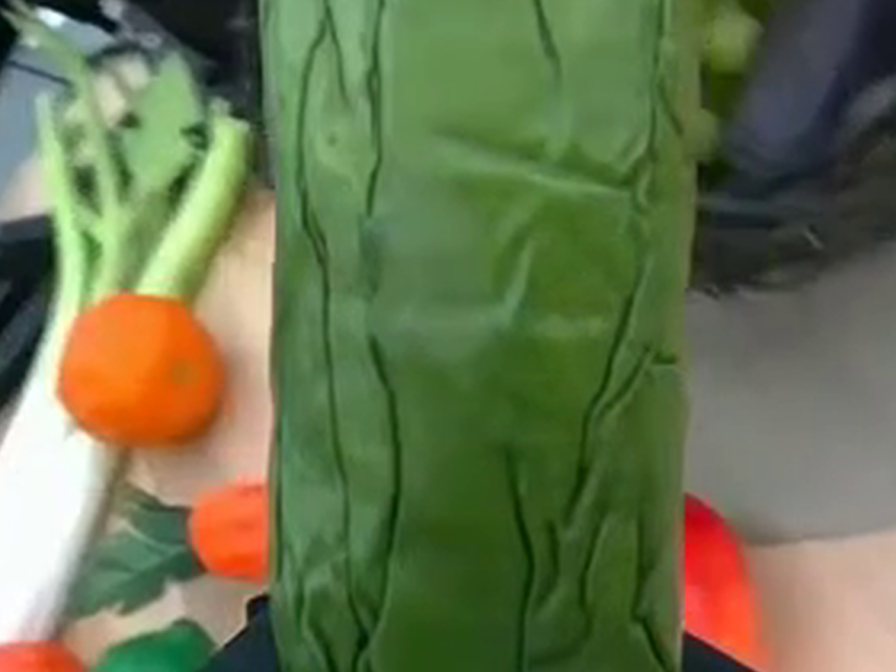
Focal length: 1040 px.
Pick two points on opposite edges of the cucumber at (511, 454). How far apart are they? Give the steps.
Physical size ≈ 3.1 cm
Endpoints: (273, 454), (683, 454)
Size in the image = 683 - 273 = 410 px
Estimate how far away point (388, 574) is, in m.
0.075
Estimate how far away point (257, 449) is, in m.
0.454
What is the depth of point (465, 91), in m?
0.066
